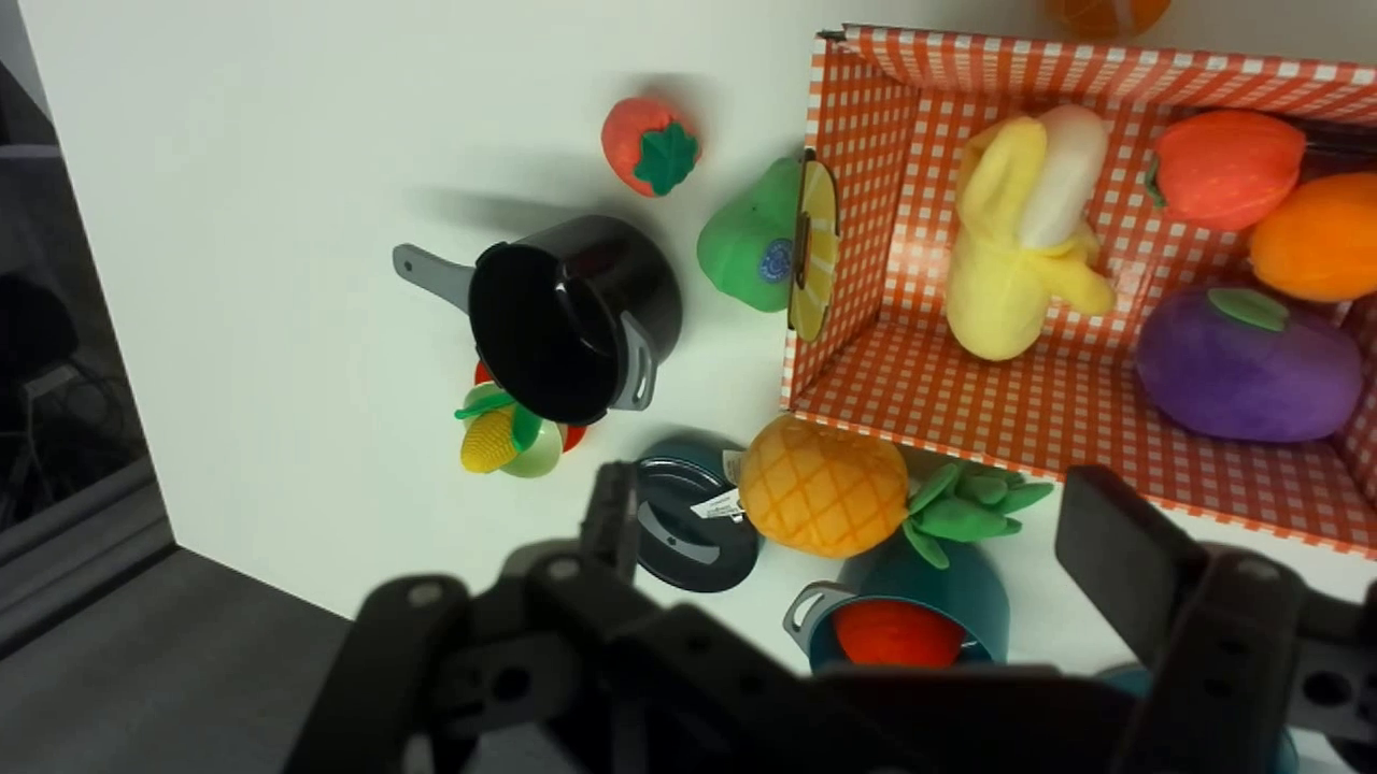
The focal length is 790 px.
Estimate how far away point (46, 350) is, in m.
2.614
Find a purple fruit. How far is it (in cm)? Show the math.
Pixel: (1249, 364)
Endpoints: (1244, 441), (1254, 288)
Size in pixels = √((1254 − 1244)² + (441 − 288)²) = 153 px
Real size ≈ 6.8 cm
Depth = focal length × real size ÷ size in pixels = 790 × 6.8 ÷ 153 = 35.1 cm
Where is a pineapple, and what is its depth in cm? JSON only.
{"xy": [823, 483], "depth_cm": 44.4}
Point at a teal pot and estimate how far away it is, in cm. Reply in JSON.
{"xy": [968, 587], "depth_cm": 46.4}
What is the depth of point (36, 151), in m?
2.287
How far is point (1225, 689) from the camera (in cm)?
8.4
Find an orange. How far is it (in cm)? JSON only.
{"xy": [1319, 239], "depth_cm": 31.6}
